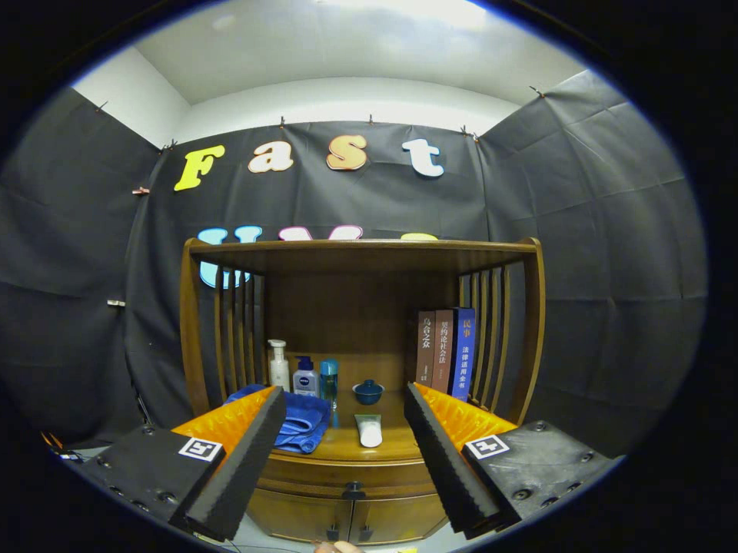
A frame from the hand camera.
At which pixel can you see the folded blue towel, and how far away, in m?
(x=301, y=423), 0.336 meters
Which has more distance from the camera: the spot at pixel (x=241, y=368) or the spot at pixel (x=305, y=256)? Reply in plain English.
the spot at pixel (x=241, y=368)
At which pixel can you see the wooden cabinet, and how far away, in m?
(x=361, y=322), 0.662 meters
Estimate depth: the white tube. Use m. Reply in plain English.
Approximately 0.366 meters.
